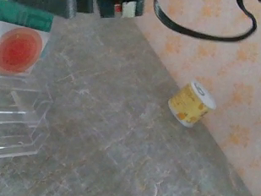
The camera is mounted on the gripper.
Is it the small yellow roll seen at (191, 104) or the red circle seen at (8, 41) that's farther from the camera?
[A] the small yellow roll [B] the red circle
[A]
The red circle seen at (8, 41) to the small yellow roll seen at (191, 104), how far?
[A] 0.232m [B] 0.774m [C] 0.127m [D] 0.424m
[D]
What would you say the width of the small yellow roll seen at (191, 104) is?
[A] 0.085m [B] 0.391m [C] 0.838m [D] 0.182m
[A]
